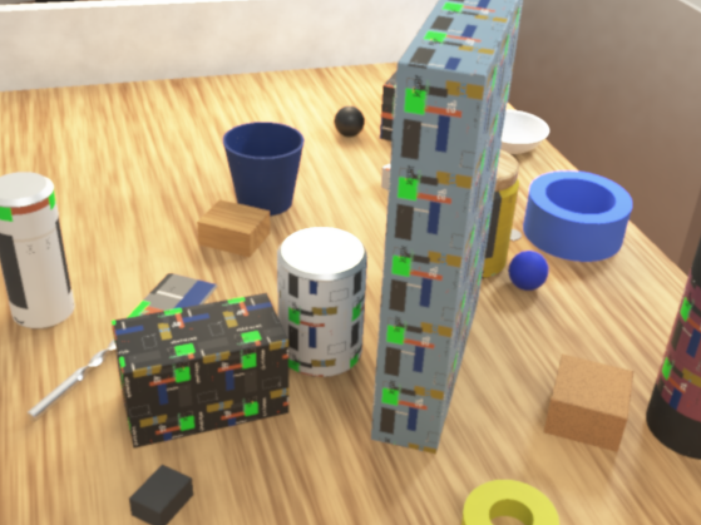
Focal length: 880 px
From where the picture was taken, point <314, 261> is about seventy-one centimetres away.
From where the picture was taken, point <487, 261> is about eighty-seven centimetres away.
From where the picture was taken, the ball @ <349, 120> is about one hundred ten centimetres away.
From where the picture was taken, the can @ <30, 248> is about seventy-five centimetres away.
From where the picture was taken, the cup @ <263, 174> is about ninety-three centimetres away.
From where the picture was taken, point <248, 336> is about sixty-eight centimetres away.
